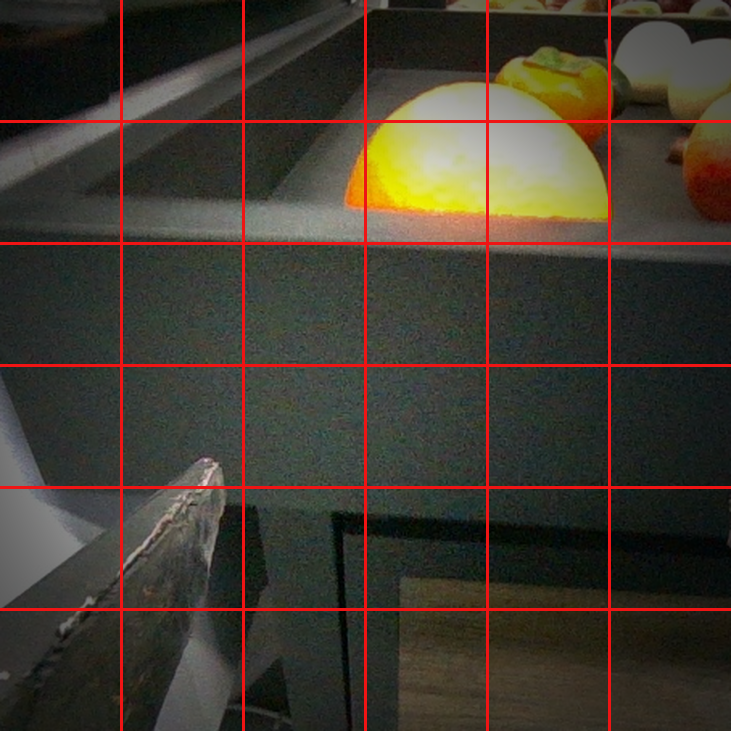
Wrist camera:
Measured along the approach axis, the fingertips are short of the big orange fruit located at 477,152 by five inches.
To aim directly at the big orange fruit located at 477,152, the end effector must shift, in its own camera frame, up.
